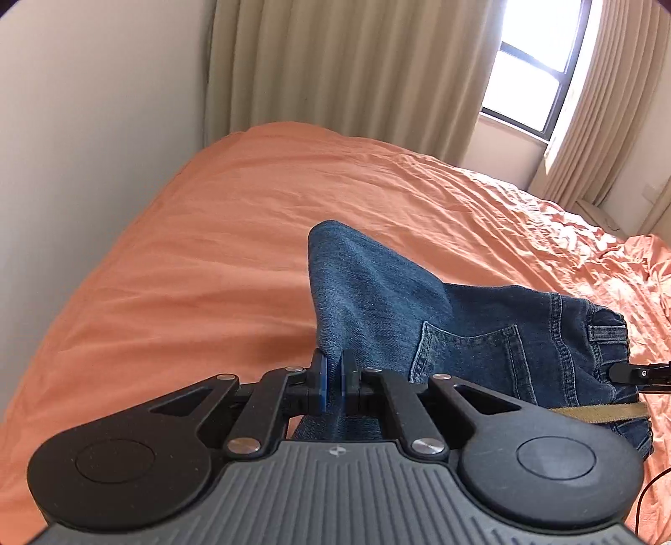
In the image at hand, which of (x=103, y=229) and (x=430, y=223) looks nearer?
(x=430, y=223)

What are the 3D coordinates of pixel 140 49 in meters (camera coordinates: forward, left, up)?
(0.727, 0.709, 0.839)

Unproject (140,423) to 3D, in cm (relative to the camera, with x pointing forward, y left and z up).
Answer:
(6.0, 4.8, -3.5)

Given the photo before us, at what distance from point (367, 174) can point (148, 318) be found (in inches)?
25.09

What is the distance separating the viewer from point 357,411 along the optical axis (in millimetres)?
105

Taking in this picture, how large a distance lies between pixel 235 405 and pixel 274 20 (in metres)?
1.67

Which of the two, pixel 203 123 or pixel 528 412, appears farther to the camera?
pixel 203 123

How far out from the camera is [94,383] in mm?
272

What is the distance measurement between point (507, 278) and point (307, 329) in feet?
1.31

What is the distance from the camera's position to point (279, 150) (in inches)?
31.50

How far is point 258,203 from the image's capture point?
1.915 feet

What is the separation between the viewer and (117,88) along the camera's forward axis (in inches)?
28.07

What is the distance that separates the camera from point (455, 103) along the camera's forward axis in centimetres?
132.3

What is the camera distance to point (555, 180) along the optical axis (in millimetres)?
1532

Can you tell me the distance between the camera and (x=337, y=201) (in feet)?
2.12

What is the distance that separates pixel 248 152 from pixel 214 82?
3.169ft

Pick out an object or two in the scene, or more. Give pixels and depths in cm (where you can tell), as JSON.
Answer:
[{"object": "orange bed", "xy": [210, 252], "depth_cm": 46.3}, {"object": "white wall", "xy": [84, 126]}, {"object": "bright window", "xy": [533, 63]}]

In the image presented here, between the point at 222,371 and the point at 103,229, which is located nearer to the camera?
the point at 222,371
